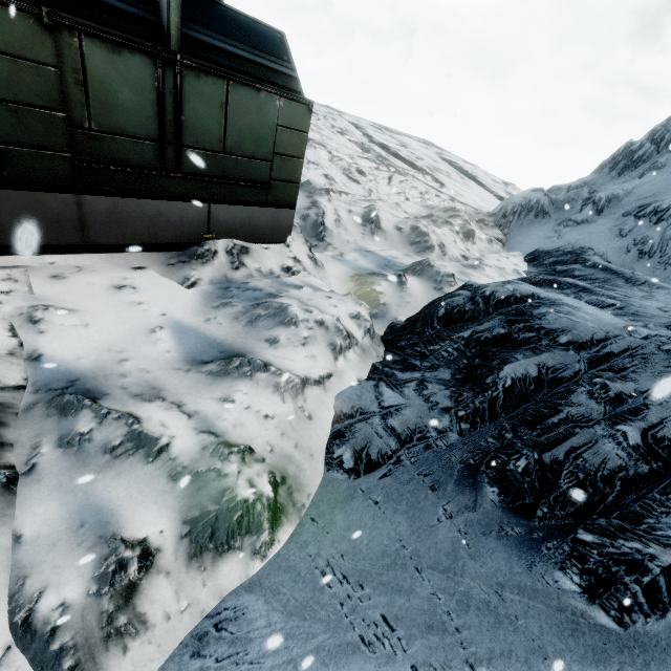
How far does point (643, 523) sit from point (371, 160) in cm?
2106

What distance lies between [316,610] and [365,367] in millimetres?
3014

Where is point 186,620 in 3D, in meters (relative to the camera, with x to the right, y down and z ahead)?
(-1.09, 2.08, 2.45)

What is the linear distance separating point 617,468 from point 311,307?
3.91m

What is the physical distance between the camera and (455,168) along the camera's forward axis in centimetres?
3438

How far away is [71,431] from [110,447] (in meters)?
0.37

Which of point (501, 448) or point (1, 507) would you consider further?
point (501, 448)

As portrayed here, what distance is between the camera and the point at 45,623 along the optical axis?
2109 mm

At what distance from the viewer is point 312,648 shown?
2.39 meters

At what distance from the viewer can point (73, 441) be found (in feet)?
9.22

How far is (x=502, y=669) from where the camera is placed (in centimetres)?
232

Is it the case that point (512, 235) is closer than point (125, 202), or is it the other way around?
point (125, 202)

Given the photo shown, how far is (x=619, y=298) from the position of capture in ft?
29.5

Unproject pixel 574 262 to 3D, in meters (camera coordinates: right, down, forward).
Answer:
(8.88, -2.71, 12.49)

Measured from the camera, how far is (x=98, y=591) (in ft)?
7.26

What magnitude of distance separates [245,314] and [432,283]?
456 cm

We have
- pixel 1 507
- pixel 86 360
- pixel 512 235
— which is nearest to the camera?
pixel 1 507

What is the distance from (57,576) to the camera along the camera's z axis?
7.44 feet

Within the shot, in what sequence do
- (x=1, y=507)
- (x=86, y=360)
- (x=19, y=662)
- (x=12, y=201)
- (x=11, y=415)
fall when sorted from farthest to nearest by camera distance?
1. (x=12, y=201)
2. (x=86, y=360)
3. (x=11, y=415)
4. (x=1, y=507)
5. (x=19, y=662)

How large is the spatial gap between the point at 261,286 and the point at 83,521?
13.1 ft

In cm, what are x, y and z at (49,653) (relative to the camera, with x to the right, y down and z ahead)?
(-177, 197, 208)

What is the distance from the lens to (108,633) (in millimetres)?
2191

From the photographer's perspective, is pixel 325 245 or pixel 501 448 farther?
pixel 325 245
